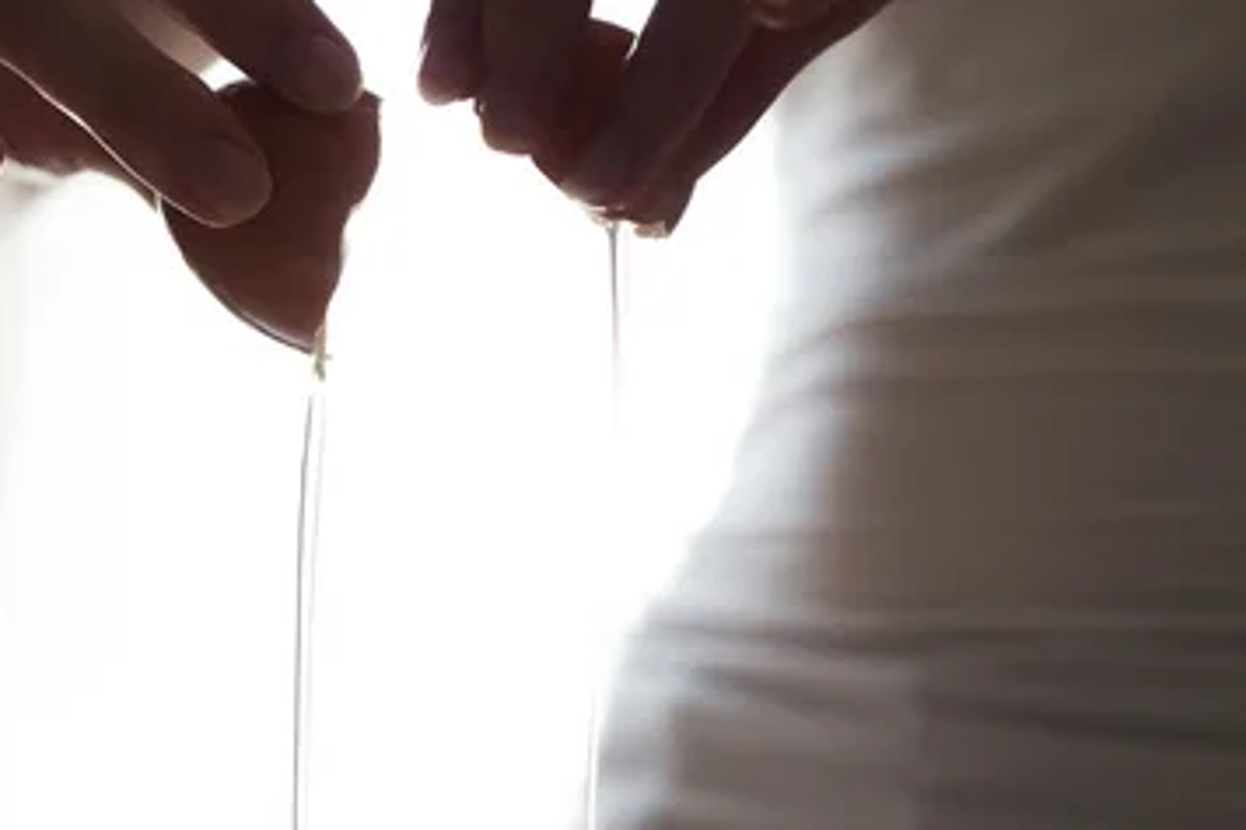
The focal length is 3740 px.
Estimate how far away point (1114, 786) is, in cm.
66.1
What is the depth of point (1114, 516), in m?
0.675
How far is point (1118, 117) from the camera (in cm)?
70.9
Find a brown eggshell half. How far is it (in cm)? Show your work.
Location: (292, 218)
Edge pixels: (253, 327), (320, 117)
Size in the image = √((320 − 253)² + (327 − 117)²) = 220 px
Physical size ≈ 3.7 cm
Depth = focal length × physical size / size in the image = 3740 × 3.7 / 220 = 62.9 cm
